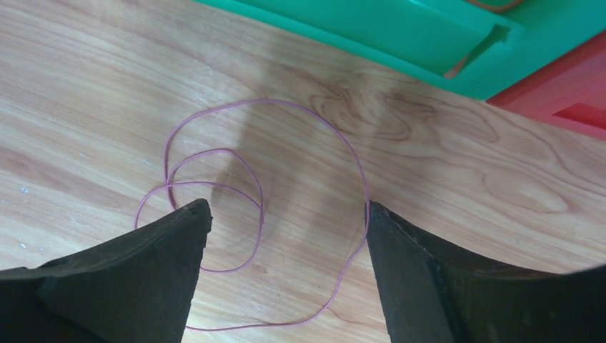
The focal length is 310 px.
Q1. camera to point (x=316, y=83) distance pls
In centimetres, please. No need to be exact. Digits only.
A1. 13

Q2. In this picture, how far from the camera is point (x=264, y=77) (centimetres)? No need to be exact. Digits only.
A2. 13

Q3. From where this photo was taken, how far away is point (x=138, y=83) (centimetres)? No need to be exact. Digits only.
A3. 14

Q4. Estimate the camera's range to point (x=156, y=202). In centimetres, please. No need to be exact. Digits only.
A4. 16

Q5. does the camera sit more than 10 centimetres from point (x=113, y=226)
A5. Yes.

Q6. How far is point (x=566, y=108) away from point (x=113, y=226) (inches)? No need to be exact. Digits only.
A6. 8

